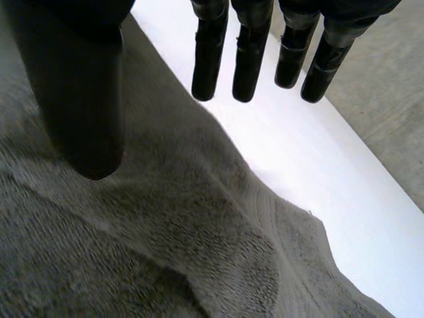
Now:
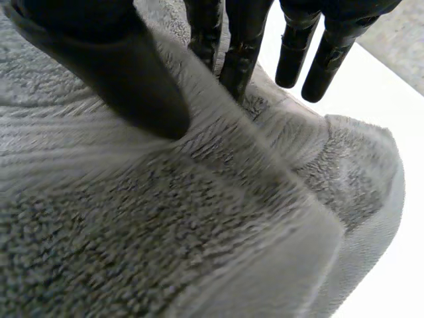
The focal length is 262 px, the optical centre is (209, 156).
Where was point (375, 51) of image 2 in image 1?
[397, 174]
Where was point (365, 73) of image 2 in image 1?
[383, 201]
